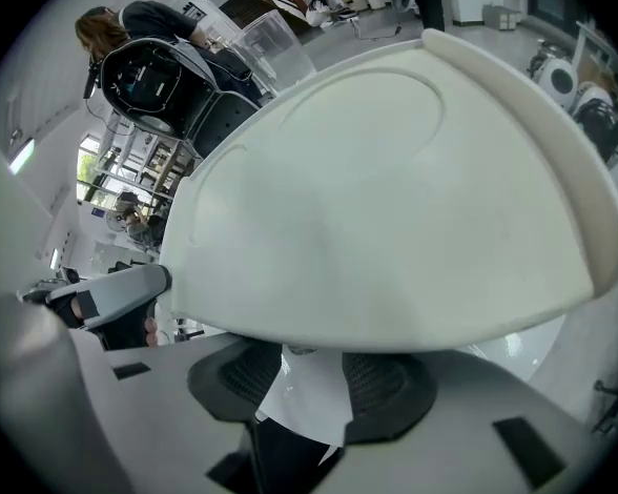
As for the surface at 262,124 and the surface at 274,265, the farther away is the surface at 262,124.
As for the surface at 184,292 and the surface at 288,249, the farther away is the surface at 184,292.
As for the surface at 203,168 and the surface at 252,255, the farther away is the surface at 203,168.
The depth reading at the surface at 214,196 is 11.1 cm.
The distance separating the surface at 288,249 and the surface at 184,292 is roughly 10.4 cm.
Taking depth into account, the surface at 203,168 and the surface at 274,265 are 13.5 cm apart.
